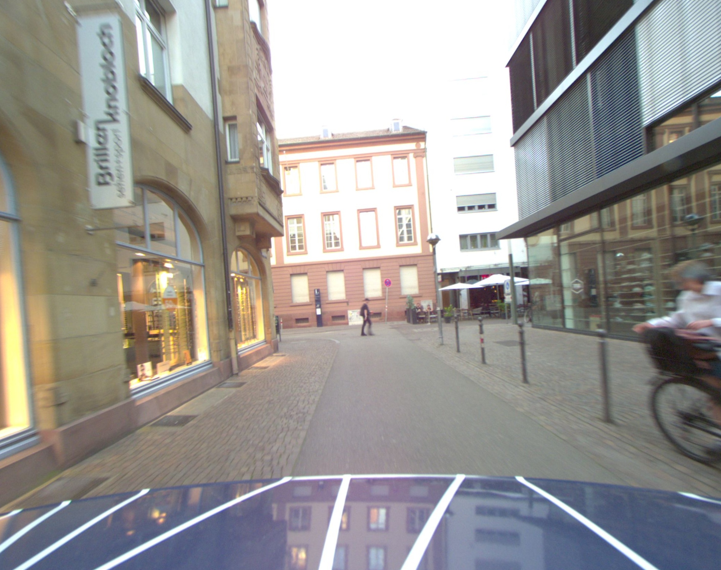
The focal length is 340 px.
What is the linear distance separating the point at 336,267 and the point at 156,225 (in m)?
18.8

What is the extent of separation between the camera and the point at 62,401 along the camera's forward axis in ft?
10.7

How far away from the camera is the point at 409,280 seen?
2523cm

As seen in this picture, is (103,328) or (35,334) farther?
(103,328)

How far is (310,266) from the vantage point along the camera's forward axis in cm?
2500

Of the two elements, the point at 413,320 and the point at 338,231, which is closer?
the point at 413,320

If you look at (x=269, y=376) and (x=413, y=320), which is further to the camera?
(x=413, y=320)

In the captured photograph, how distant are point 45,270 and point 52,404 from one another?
1328 mm

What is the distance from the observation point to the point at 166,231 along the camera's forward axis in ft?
22.6

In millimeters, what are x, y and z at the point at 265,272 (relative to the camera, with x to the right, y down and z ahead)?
(-3201, -422, 11225)

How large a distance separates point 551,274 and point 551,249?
1884mm

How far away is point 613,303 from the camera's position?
25.0 meters

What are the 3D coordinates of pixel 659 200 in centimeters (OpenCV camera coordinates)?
(703, -196, 834)

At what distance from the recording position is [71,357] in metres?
3.41

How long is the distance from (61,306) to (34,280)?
0.36 m

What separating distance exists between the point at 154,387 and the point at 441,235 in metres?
22.6

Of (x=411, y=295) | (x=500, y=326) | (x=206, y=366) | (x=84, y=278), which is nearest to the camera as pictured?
(x=84, y=278)

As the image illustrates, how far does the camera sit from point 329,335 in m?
18.3

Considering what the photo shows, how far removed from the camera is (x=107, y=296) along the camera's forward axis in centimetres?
401

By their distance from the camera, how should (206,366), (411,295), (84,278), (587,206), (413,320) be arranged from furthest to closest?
(411,295)
(413,320)
(587,206)
(206,366)
(84,278)

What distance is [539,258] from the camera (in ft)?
82.9

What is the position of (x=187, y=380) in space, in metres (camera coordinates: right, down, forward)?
(-3.22, 1.78, 6.04)

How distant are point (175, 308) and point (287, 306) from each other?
1831 cm
